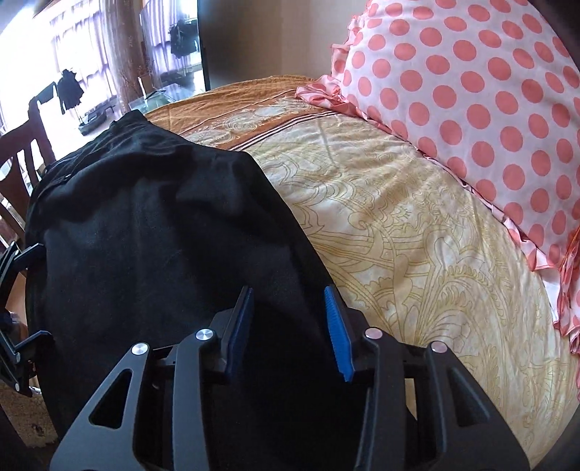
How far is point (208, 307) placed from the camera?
0.354 ft

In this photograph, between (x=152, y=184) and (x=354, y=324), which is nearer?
(x=354, y=324)

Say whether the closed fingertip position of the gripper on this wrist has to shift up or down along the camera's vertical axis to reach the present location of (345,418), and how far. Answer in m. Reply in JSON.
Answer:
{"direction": "down", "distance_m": 0.052}

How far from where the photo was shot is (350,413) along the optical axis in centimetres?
7.9

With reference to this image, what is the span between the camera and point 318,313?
11.0 cm

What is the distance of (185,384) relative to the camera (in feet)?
0.158

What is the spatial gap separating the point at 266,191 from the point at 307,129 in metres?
0.145

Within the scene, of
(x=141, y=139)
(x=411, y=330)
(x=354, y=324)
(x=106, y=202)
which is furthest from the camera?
(x=141, y=139)

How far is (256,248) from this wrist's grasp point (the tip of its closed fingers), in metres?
0.035

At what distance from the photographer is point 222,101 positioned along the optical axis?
0.320m

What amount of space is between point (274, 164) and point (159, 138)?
5.26 inches

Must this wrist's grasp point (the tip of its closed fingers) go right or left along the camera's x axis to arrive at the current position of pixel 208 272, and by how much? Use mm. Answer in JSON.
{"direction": "left", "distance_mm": 46}

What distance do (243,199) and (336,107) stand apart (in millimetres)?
241

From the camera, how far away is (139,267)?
119mm

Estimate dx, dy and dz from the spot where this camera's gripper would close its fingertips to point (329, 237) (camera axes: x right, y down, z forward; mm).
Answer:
(26, -35, 25)

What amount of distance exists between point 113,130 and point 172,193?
24.2 centimetres

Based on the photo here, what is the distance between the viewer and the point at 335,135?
0.241 meters

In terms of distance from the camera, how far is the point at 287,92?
1.084ft

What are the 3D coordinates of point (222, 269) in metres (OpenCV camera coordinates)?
(-0.038, 0.019, 0.121)

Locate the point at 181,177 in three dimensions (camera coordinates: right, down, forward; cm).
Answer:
(-8.8, -4.7, 16.3)

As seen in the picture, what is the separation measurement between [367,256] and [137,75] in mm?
2983

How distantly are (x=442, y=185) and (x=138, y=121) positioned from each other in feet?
1.386

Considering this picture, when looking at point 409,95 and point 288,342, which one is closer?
point 288,342

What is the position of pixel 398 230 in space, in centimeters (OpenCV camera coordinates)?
(8.5, -0.3, 16.0)

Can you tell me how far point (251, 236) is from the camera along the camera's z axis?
13.4 cm

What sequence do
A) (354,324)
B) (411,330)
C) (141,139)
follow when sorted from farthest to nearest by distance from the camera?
(141,139), (411,330), (354,324)

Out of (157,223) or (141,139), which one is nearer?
(157,223)
